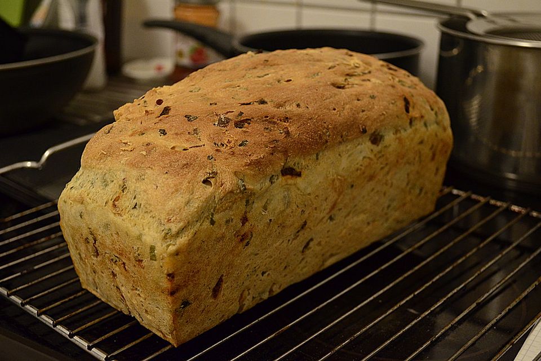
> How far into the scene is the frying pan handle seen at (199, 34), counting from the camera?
roughly 138.1 cm
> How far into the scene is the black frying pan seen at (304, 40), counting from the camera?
roughly 136.1 cm
